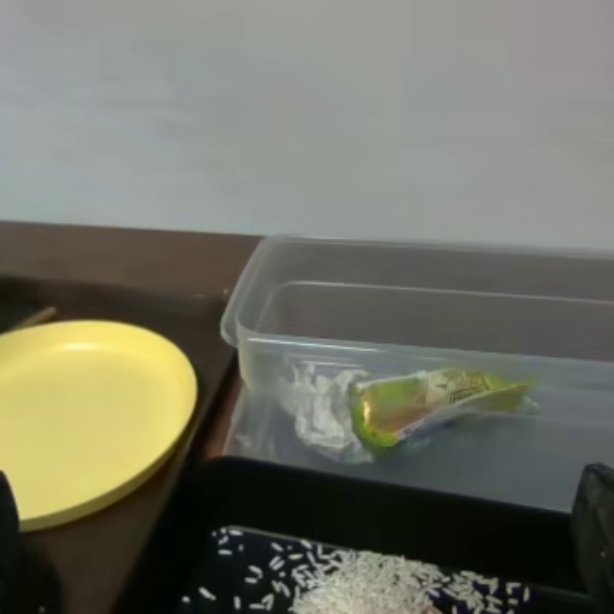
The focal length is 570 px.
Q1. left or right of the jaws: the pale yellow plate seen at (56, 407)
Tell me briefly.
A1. Left, I think.

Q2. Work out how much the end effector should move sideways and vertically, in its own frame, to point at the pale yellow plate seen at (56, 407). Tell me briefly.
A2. Shift 5.8 inches to the left and 5.4 inches down.

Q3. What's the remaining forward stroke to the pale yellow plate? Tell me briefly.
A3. Approximately 9.2 inches.

